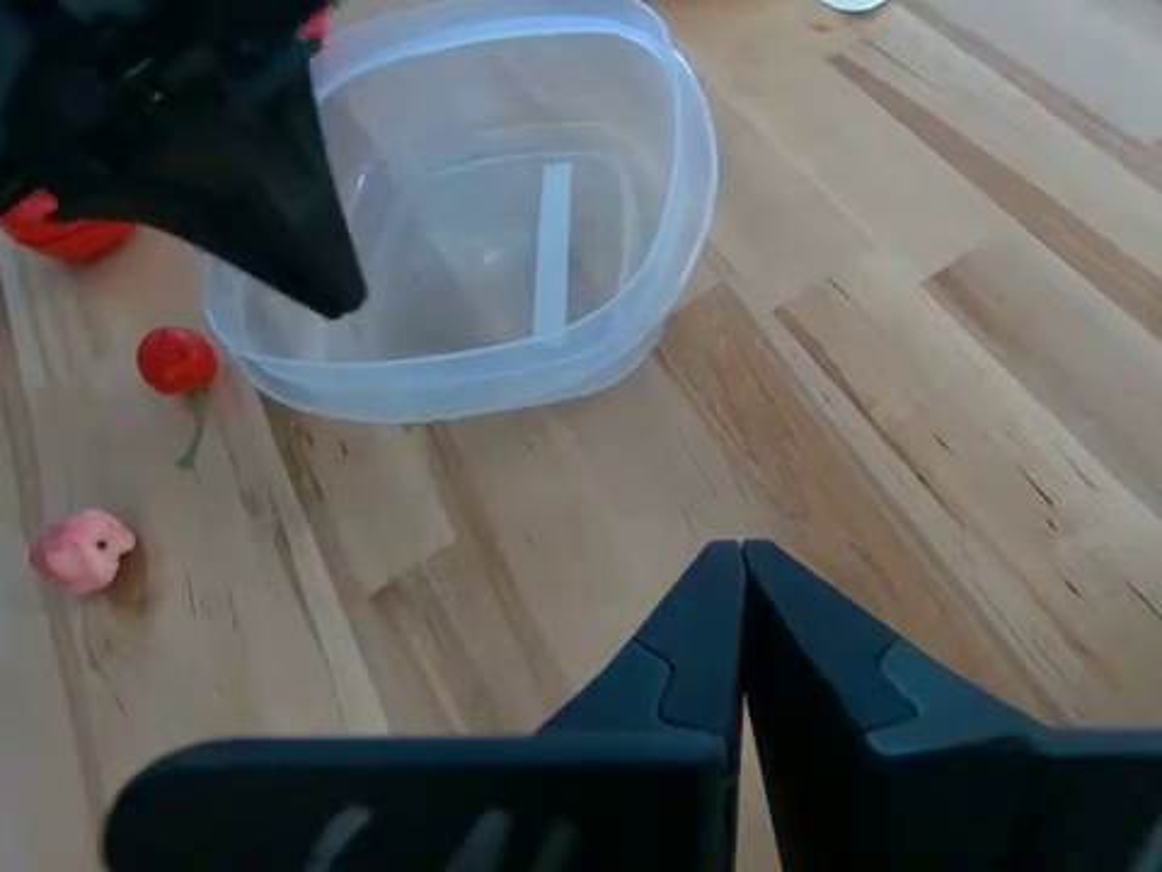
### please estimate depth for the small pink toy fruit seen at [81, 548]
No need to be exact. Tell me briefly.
The distance between the lens and the small pink toy fruit seen at [81, 548] is 26cm.

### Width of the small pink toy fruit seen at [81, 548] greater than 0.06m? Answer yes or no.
No

